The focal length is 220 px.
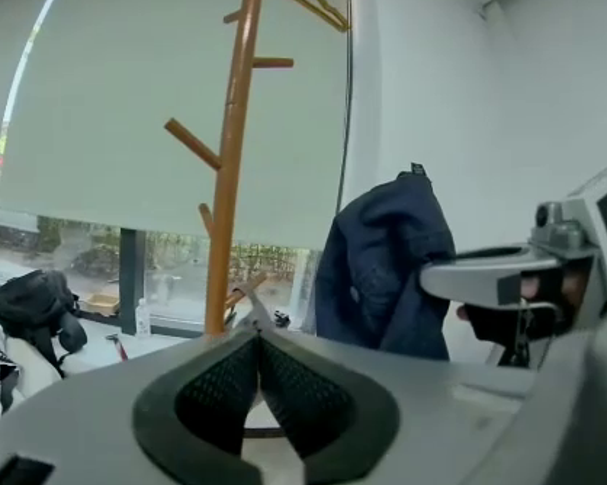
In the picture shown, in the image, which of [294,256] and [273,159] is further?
[294,256]

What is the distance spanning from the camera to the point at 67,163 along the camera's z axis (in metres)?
0.55

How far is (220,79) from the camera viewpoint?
2.341 ft

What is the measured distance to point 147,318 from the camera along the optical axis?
2.739ft

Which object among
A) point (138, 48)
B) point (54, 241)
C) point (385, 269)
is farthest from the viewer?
point (54, 241)

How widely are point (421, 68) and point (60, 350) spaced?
2.05 m

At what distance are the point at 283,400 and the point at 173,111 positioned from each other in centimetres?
97.4

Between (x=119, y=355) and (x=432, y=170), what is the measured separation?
1517mm

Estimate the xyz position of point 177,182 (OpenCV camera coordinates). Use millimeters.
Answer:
(-483, -234, 739)

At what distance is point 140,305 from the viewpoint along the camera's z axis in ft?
2.67

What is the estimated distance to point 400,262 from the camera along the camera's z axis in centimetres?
19.8

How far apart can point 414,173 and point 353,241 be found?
0.325 feet

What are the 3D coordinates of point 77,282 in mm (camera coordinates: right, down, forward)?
(-1298, 280, 867)

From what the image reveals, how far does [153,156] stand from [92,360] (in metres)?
0.91

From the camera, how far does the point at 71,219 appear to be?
23.95 inches

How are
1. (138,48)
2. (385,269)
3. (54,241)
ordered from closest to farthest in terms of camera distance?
(385,269) → (138,48) → (54,241)

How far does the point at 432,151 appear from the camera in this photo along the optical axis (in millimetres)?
860

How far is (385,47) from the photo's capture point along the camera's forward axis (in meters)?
0.73

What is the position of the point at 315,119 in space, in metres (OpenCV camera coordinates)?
(0.071, -0.526, 0.878)

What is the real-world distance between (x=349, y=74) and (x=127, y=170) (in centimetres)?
109.3

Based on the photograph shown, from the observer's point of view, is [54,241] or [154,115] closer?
[154,115]

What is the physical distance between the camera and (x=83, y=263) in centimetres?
87.2

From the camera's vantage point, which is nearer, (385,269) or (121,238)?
(385,269)
